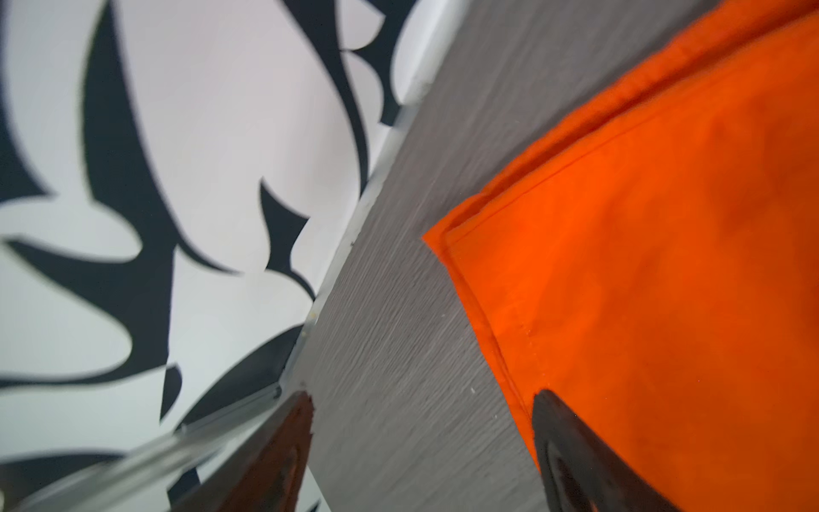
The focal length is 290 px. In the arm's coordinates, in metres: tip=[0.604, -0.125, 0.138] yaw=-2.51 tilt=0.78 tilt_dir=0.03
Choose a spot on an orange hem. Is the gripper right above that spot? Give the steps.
Orange hem: pixel (488, 329)
Spot straight below the gripper: (526, 323)
Error right in the image ≈ -0.025 m
Error up in the image ≈ -0.008 m
Image right, in the arm's axes = (cos(yaw), sin(yaw)) = (cos(-2.51), sin(-2.51)) = (-0.807, -0.590)
Image up, in the arm's axes = (-sin(yaw), cos(yaw)) = (0.590, -0.807)
Move = error right * image right + error up * image up = -0.025 * (-0.807, -0.590) + (-0.008) * (0.590, -0.807) = (0.015, 0.021) m
Target = tip + move = (0.604, -0.125) + (0.015, 0.021) = (0.619, -0.104) m
Length of the move = sqrt(0.015^2 + 0.021^2) = 0.026 m
Lined up (within 0.02 m)? 0.026 >= 0.02, so no
